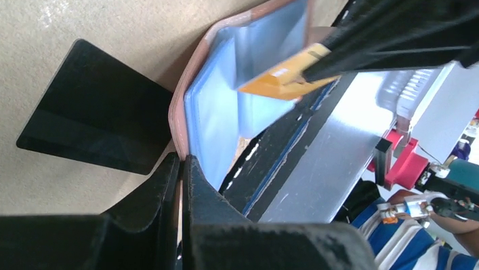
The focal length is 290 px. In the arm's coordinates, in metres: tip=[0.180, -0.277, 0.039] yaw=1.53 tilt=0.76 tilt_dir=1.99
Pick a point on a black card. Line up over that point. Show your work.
Black card: at (97, 123)
Where the gripper would land: (146, 131)
Error right in the image ~ -0.029 m
Error up in the image ~ 0.018 m
Image right, in the arm's axes = (cos(yaw), sin(yaw)) = (cos(1.53), sin(1.53)) = (0.041, 0.999)
Image up, in the arm's axes = (-sin(yaw), cos(yaw)) = (-0.999, 0.041)
Move = error right * image right + error up * image up = -0.029 * (0.041, 0.999) + 0.018 * (-0.999, 0.041) = (-0.019, -0.028) m
Target = tip + move = (0.180, -0.277) + (-0.019, -0.028) = (0.161, -0.305) m
Length of the move = sqrt((-0.019)**2 + (-0.028)**2) = 0.034 m
Lined up before moving (within 0.02 m)? 0.034 >= 0.02, so no
